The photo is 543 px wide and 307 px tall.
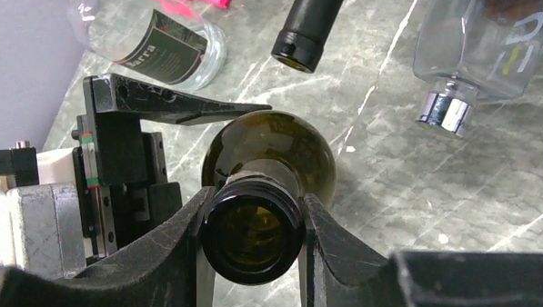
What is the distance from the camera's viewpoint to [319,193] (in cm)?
20.5

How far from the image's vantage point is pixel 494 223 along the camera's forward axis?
297mm

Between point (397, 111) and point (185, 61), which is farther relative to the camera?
point (185, 61)

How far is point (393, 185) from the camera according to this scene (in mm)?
344

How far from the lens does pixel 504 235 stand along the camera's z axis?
29.2 cm

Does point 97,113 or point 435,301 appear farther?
point 97,113

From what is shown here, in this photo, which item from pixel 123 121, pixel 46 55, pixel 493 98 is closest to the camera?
pixel 123 121

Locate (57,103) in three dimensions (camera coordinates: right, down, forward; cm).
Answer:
(-37.4, -8.8, 69.1)

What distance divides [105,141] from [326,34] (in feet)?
0.466

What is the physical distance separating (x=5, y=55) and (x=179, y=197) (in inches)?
19.50

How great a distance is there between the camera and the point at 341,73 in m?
0.391

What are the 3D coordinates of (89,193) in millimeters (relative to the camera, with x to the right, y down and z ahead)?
(-100, 22, 218)

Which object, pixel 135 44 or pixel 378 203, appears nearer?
pixel 378 203

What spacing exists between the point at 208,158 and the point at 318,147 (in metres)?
0.058

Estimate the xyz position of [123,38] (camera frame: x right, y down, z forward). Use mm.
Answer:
(-146, -114, 389)

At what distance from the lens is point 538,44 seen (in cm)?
24.4

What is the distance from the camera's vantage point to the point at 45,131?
2.287 ft

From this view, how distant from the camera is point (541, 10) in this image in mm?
240

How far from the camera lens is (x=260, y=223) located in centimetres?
12.2

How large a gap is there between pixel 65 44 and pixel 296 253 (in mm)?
681

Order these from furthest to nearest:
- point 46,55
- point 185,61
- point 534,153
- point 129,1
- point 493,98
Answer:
point 46,55, point 185,61, point 129,1, point 534,153, point 493,98

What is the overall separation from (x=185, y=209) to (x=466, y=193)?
26.4 cm

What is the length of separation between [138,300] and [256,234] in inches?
2.32
